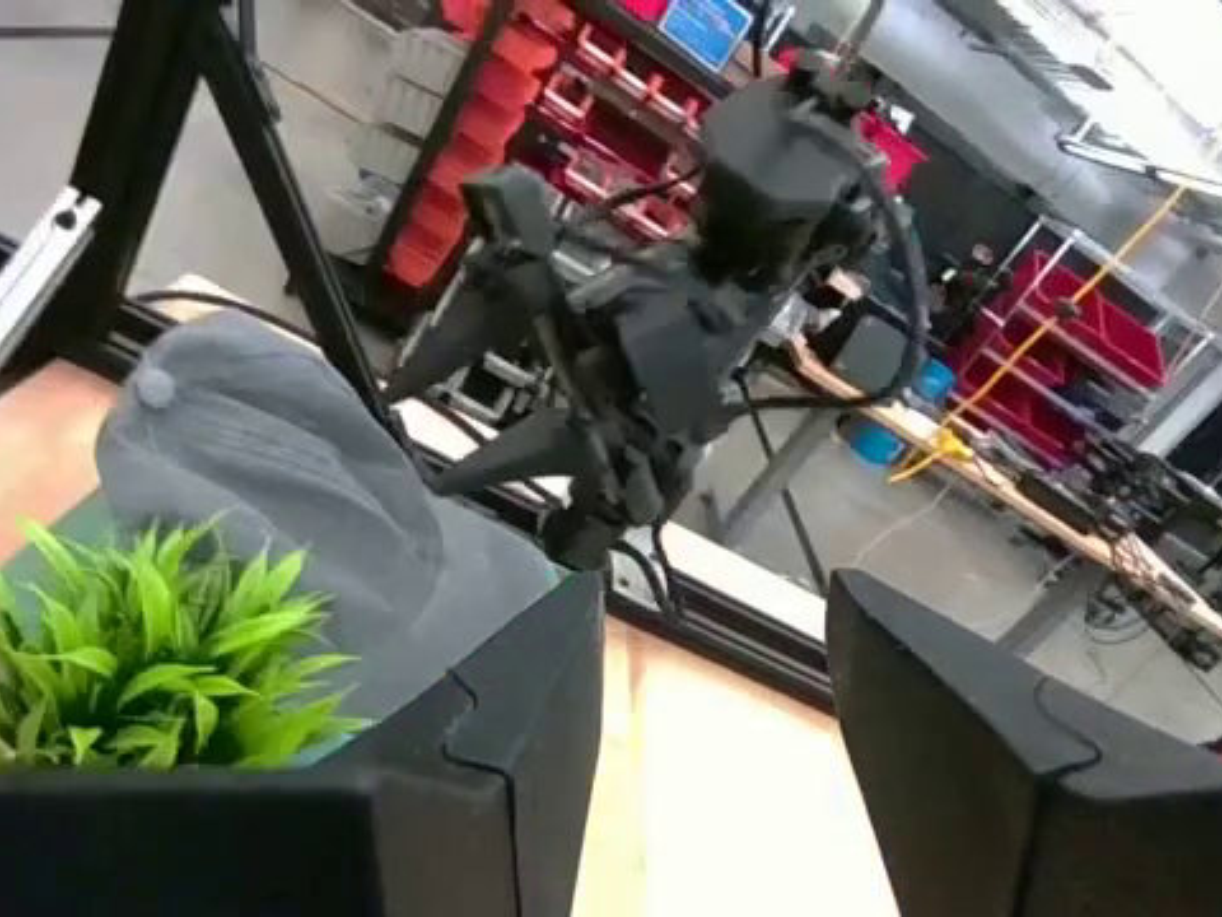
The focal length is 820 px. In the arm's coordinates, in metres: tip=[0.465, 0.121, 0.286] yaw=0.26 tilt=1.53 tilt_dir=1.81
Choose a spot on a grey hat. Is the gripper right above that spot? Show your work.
Grey hat: pixel (248, 459)
Going straight down, the gripper lands: below the image
Gap right in the image ~ -0.114 m
Gap up in the image ~ 0.222 m
Image right, in the arm's axes = (cos(yaw), sin(yaw)) = (cos(0.26), sin(0.26)) = (0.966, 0.257)
Image up, in the arm's axes = (-sin(yaw), cos(yaw)) = (-0.257, 0.966)
Move = gap right * image right + gap up * image up = -0.114 * (0.966, 0.257) + 0.222 * (-0.257, 0.966) = (-0.167, 0.185) m
Target = tip + move = (0.465, 0.121) + (-0.167, 0.185) = (0.298, 0.306) m
Distance to move = sqrt((-0.167)**2 + 0.185**2) = 0.249 m
Lined up (within 0.02 m)? 0.249 >= 0.02, so no
